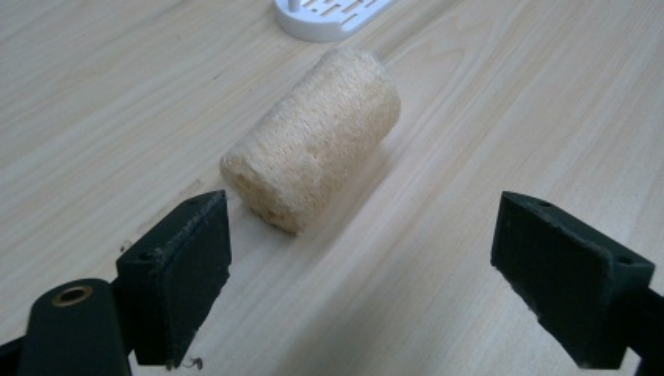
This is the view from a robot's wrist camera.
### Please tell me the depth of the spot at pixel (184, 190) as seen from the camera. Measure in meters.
Approximately 0.179 meters

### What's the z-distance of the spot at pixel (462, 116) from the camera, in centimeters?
Approximately 20.2 centimeters

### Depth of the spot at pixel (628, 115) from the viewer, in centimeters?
Approximately 20.1 centimeters

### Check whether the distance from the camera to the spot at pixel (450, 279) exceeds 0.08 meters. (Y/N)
Y

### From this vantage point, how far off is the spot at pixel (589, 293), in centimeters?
Approximately 6.6 centimeters

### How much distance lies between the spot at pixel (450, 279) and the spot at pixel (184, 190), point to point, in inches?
Approximately 5.5 inches

